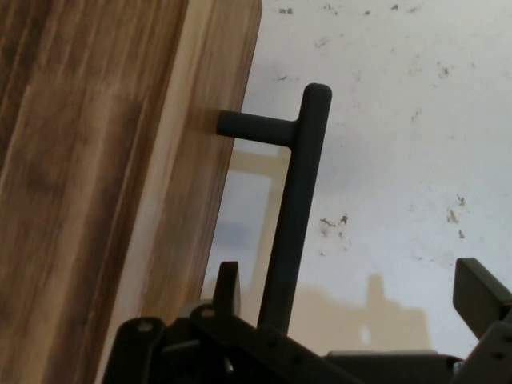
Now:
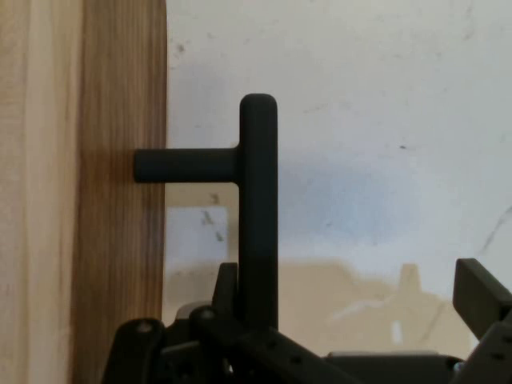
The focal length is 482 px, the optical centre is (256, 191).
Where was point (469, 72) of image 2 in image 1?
out of view
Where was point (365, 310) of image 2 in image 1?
out of view
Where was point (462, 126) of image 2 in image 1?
out of view
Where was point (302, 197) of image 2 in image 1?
out of view
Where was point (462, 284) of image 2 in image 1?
on the gripper
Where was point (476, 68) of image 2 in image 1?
out of view
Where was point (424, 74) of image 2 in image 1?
out of view
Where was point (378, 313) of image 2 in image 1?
out of view
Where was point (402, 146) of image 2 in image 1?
out of view
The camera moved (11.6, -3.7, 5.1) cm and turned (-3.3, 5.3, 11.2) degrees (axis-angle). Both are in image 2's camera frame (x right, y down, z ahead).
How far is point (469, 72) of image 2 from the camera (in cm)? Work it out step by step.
In image 1: out of view, so can't triangulate
Depth ≈ 25.6 cm
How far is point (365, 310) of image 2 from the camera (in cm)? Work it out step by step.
In image 1: out of view, so can't triangulate
Depth ≈ 24.4 cm
